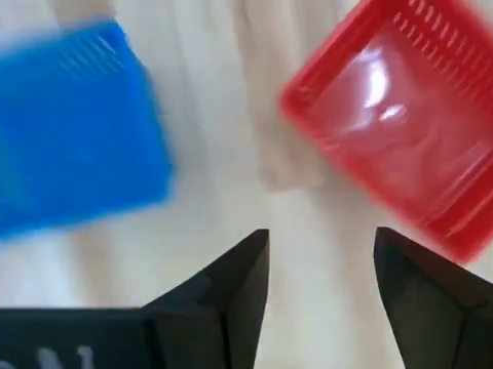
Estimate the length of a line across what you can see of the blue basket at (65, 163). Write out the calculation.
Physical span ~ 12.3 cm
Edges: (23, 48), (70, 224)
Span in pixels = sqrt((70 - 23)**2 + (224 - 48)**2) = 182 px
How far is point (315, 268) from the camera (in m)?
0.277
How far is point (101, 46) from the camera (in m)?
0.220
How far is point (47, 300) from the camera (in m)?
0.281
